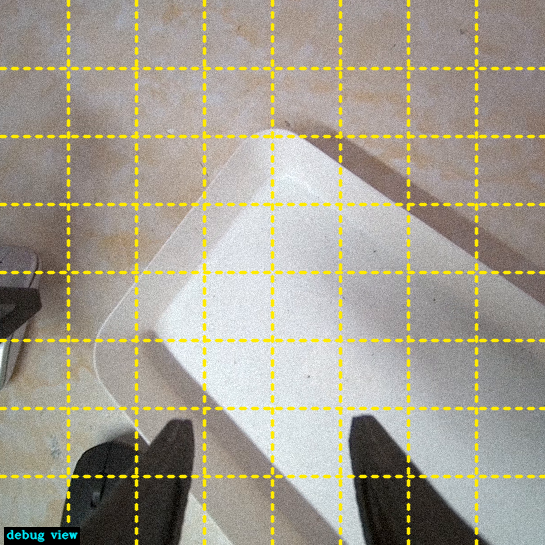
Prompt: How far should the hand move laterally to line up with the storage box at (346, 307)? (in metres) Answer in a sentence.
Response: The side offset from the fingertips to the storage box at (346, 307) works out to 0.053 meters to the right.

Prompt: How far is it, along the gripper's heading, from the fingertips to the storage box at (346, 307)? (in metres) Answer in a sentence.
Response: In the gripper's forward direction, the gap from the tips to the storage box at (346, 307) measures 0.110 meters.

